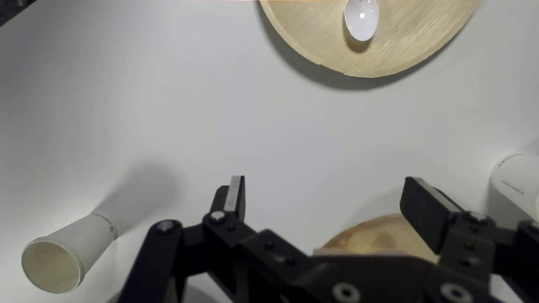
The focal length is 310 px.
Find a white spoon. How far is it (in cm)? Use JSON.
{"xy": [362, 21], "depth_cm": 34.9}
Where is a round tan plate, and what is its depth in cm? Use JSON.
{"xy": [379, 233], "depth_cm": 42.6}
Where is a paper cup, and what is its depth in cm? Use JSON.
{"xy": [90, 240], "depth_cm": 41.1}
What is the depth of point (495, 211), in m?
0.414
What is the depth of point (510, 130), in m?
0.383
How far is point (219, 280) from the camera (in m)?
0.114
